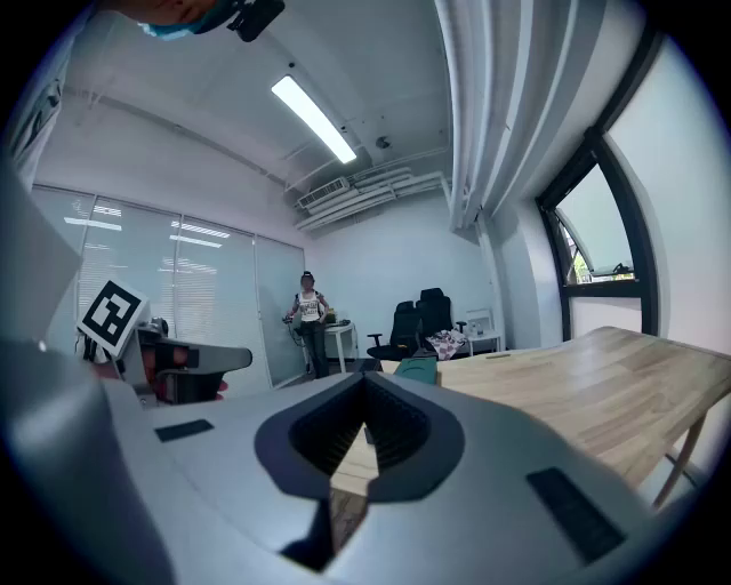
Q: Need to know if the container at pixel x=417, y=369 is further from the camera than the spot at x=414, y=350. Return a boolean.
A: False
